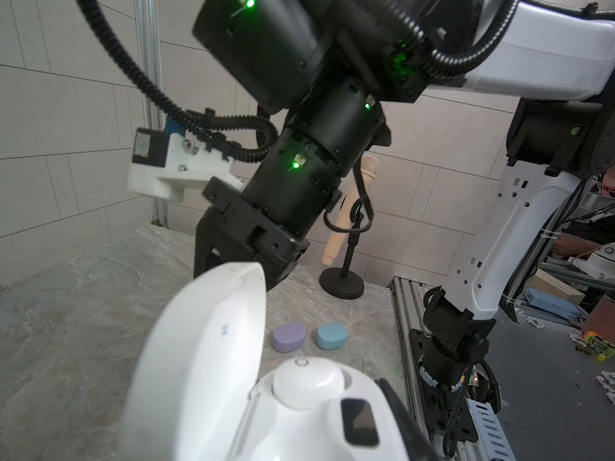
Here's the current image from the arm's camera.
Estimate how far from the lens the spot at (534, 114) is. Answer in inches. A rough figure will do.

11 in

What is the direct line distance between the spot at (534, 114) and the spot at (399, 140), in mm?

342 mm

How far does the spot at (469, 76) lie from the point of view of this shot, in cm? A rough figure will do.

20 cm

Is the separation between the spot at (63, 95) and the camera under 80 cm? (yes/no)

yes

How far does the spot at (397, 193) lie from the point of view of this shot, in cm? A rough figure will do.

66 cm

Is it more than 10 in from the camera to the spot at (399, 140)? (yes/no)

yes

